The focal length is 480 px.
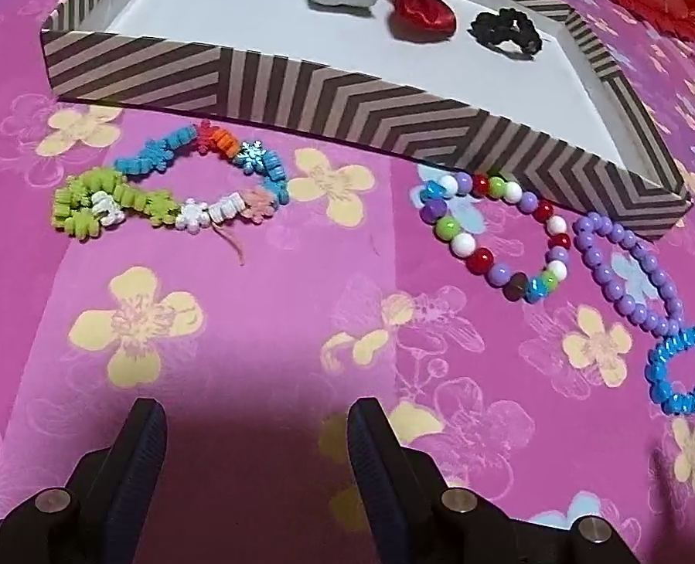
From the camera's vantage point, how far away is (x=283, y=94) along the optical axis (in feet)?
0.571

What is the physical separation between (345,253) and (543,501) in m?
0.115

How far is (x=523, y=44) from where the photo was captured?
291 mm

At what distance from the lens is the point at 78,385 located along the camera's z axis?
0.396 ft

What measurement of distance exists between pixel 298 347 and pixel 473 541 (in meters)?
0.091

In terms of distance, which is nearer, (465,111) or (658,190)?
(465,111)

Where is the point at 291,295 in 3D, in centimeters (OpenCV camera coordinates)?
(-1.8, 0.4, 15.7)

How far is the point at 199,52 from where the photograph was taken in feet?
0.513

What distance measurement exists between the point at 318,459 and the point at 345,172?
0.114 m

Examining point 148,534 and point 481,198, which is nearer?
point 148,534

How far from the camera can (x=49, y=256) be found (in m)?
0.137

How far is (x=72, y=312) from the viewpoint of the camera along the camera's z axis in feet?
0.430

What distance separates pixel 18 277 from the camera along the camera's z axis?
130mm

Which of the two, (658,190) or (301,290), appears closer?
(301,290)

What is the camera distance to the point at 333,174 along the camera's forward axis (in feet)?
0.623

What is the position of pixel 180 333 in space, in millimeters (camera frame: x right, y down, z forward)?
(-51, 16, 139)

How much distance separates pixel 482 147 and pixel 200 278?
12.9 cm
